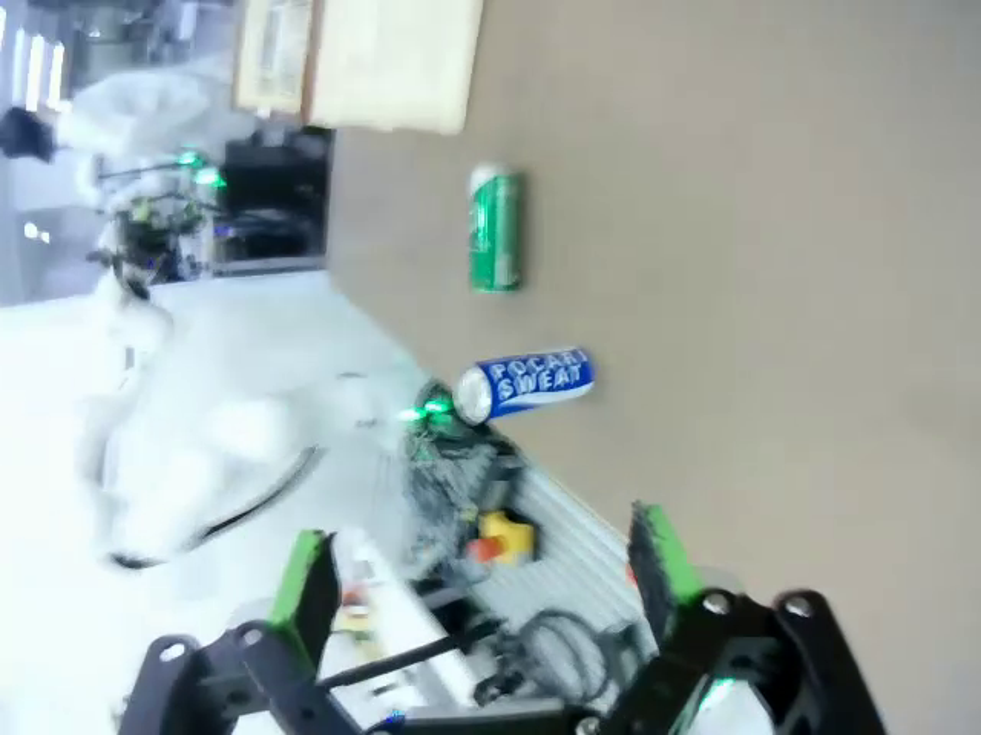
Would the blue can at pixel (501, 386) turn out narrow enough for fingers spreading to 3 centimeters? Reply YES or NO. NO
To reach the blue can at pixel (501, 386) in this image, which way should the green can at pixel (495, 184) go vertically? down
